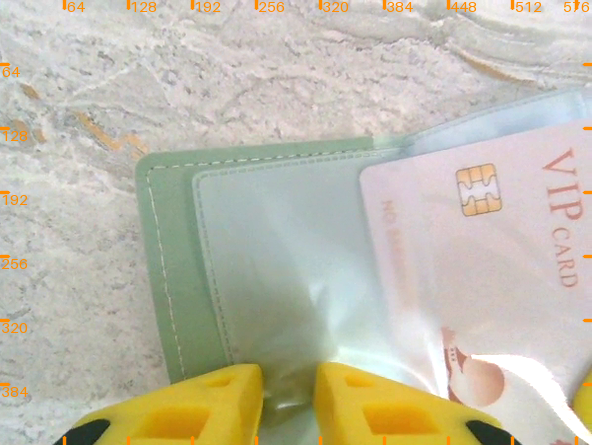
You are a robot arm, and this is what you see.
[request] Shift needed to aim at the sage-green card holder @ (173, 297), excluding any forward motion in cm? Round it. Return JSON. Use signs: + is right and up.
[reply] {"right_cm": -3, "up_cm": 2}
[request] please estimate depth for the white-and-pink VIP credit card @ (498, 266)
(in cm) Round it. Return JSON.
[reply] {"estimate_cm": 9}
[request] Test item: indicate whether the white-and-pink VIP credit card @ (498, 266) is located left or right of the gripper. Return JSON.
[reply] {"estimate": "right"}
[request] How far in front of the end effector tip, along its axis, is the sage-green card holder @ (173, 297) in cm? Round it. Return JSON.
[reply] {"estimate_cm": 1}
